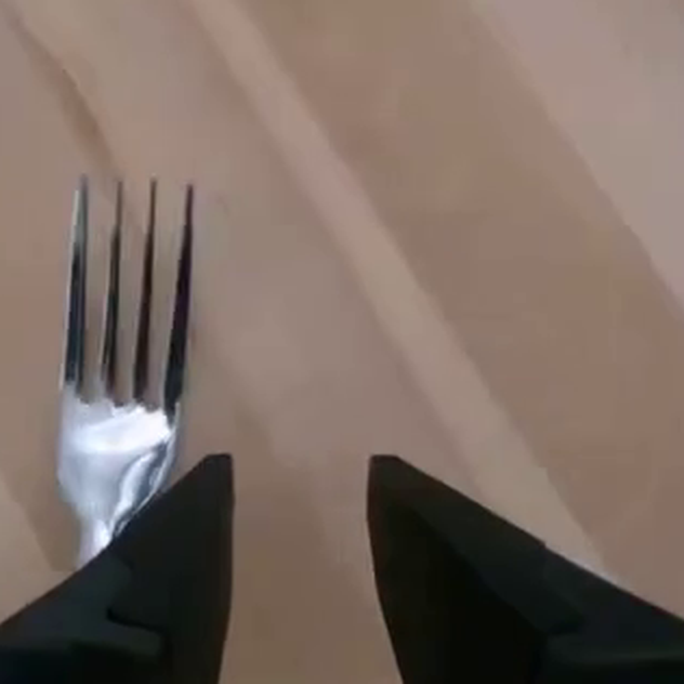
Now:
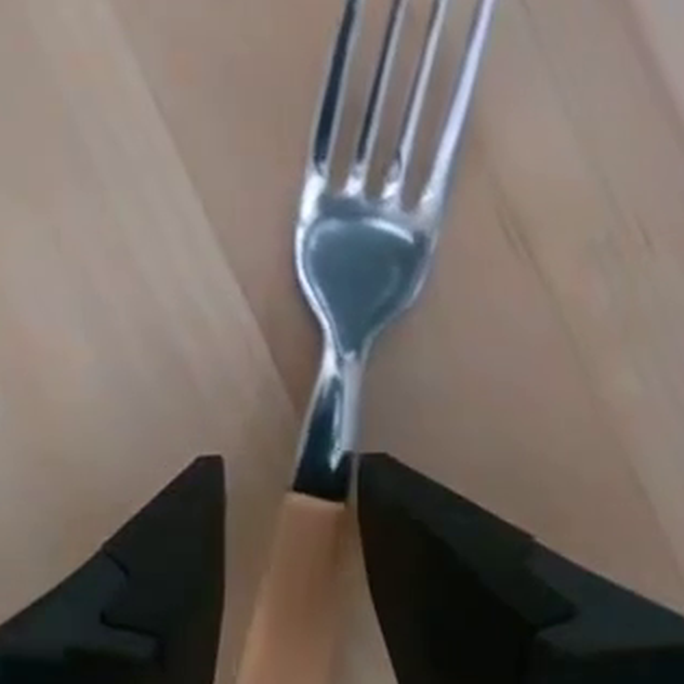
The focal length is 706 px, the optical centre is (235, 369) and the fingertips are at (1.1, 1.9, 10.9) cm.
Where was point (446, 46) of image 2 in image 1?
[164, 272]
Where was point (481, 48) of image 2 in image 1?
[193, 271]
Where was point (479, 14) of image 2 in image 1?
[188, 240]
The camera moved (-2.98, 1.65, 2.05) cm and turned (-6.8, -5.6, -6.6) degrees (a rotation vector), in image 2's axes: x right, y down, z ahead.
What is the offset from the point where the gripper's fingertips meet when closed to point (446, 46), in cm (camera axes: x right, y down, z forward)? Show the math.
Same point in image 1: (164, 272)
Lens distortion: small
Corrected for the turn = (164, 272) rotated by (6.8, 5.6, 6.6) degrees = (249, 182)
Disparity in x = 249 - 446 = -197 px
Pixels from centre = 249 - 235 = 14 px
Depth = (focal length · move right - pixels from centre · move ahead) / disparity = (706 · (-2.98) - 14 · 2.05) / (-197) = (-2103.88 - 28.7) / (-197) = -2132.58 / (-197) = 10.8 cm
Right of the camera = (x - centre x) · depth / focal length = (446 - 235) · 10.8 / 706 = 3.2 cm
Down from the camera = (y - centre y) · depth / focal length = (46 - 369) · 10.8 / 706 = -4.9 cm
Offset = (right, down, depth) - fingertips = (3.2, -4.9, 10.8) - (1.1, 1.9, 10.9) = (2.1, -6.8, -0.1) cm
If I closed now, would that point be between the fingertips? no
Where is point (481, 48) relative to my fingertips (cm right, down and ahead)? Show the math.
Same point in image 1: (193, 271)
Lens distortion: small
Corrected for the turn = (193, 271) rotated by (6.8, 5.6, 6.6) degrees = (279, 184)
Disparity in x = 279 - 481 = -202 px
Pixels from centre = 279 - 235 = 44 px
Depth = (focal length · move right - pixels from centre · move ahead) / disparity = (706 · (-2.98) - 44 · 2.05) / (-202) = (-2103.88 - 90.2) / (-202) = -2194.08 / (-202) = 10.9 cm
Right of the camera = (x - centre x) · depth / focal length = (481 - 235) · 10.9 / 706 = 3.8 cm
Down from the camera = (y - centre y) · depth / focal length = (48 - 369) · 10.9 / 706 = -5.0 cm
Offset = (right, down, depth) - fingertips = (3.8, -5.0, 10.9) - (1.1, 1.9, 10.9) = (2.7, -6.9, 0.0) cm
If I closed now, would that point be between the fingertips? no
